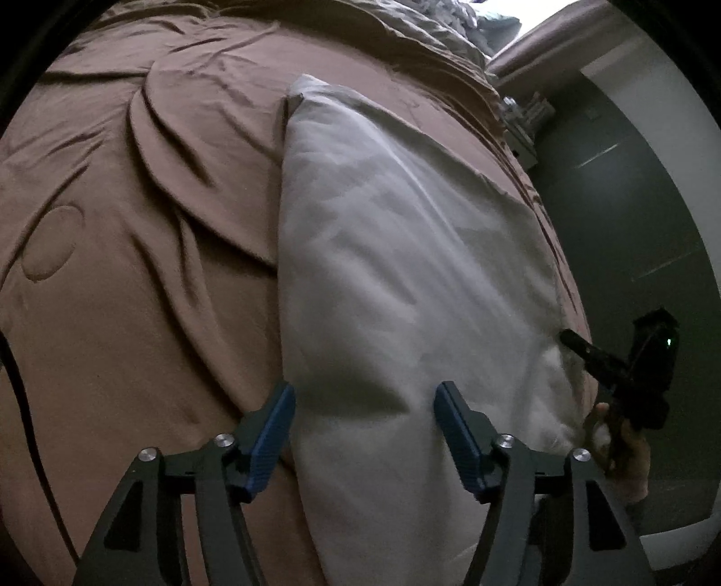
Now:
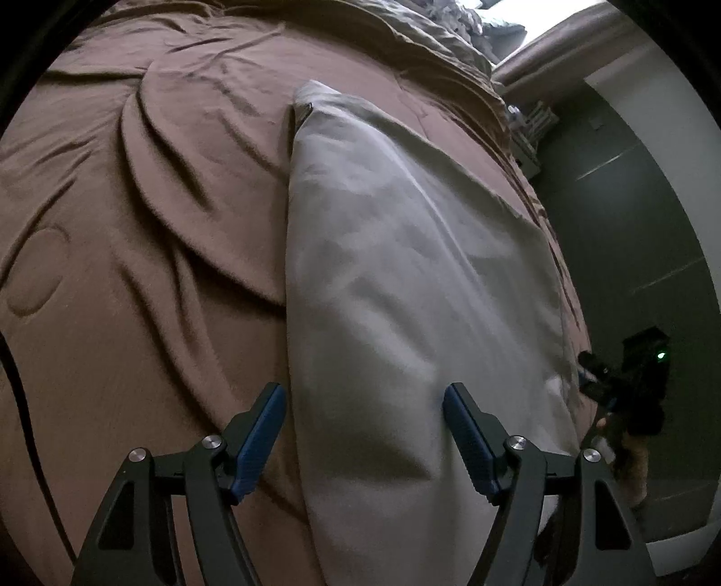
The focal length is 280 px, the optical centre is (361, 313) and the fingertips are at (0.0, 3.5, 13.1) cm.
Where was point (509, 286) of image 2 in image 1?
[494, 256]
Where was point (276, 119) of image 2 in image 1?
[271, 110]
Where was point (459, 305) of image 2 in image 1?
[443, 267]
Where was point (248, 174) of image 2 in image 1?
[245, 156]
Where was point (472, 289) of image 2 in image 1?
[456, 254]
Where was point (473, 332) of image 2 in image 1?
[460, 292]
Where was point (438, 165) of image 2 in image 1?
[422, 146]
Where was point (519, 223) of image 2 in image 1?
[505, 199]
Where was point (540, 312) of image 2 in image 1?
[533, 283]
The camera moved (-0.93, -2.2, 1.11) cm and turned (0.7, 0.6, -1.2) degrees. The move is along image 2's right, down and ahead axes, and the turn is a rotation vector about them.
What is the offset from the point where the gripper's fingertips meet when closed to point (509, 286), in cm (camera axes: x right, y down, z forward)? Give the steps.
Match in image 1: (494, 256)
Lens distortion: too large to triangulate
Depth by eye ≈ 20.1 cm
Right of the camera ≈ 11.9 cm
Down from the camera ≈ -2.2 cm
From the fingertips = (right, down, depth) − fingertips = (11.9, -2.2, 20.1) − (0.0, 3.5, 13.1) = (11.9, -5.7, 7.0) cm
If I closed now, would that point be between the fingertips? no
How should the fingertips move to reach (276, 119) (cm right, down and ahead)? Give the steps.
Match in image 1: (271, 110)
Lens distortion: too large to triangulate
Depth by eye ≈ 18.4 cm
Right of the camera ≈ -7.0 cm
Down from the camera ≈ -16.2 cm
From the fingertips = (right, down, depth) − fingertips = (-7.0, -16.2, 18.4) − (0.0, 3.5, 13.1) = (-7.0, -19.7, 5.3) cm
If I closed now, would that point be between the fingertips? no
